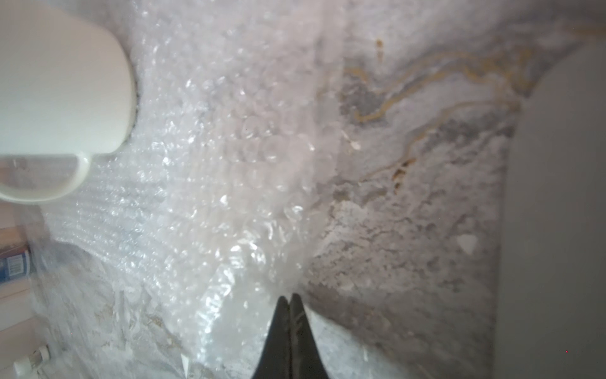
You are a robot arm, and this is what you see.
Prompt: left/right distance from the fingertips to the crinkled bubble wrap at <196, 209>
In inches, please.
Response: 2.3 left

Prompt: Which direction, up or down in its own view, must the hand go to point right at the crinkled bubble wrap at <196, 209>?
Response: up

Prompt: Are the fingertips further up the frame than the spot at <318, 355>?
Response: yes

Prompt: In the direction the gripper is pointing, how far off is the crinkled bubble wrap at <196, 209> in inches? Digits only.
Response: 1.9

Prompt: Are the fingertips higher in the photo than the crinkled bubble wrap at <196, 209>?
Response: no

